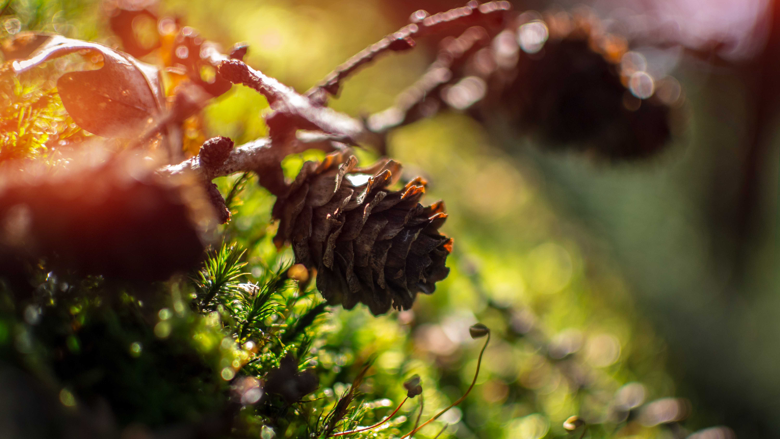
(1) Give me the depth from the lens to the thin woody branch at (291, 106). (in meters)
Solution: about 0.068 m
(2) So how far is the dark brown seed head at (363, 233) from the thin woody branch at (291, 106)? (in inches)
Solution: about 0.8 in
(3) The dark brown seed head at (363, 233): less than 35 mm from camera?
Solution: no
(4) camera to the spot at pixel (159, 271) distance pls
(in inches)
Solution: about 2.2 in
